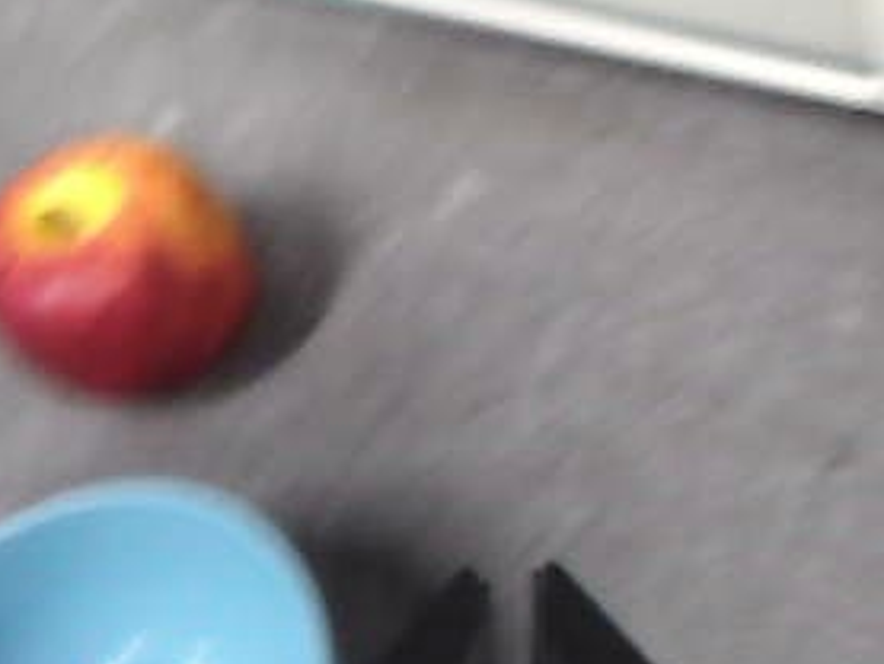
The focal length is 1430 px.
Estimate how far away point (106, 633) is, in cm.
35.3
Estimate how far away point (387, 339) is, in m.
0.41
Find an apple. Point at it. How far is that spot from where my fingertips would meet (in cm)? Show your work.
Where the fingertips would meet: at (515, 612), depth ≈ 12.3 cm
Apple: at (113, 272), depth ≈ 37.9 cm
Forward = object depth − fingertip depth = 37.9 − 12.3 = 25.6 cm
Right of the fingertips ≈ -10.4 cm
Down from the fingertips ≈ -2.8 cm
Total distance = √(forward² + right² + down²) = √(25.6² + (-10.4)² + (-2.8)²) = 27.8 cm
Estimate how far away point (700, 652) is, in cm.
33.0
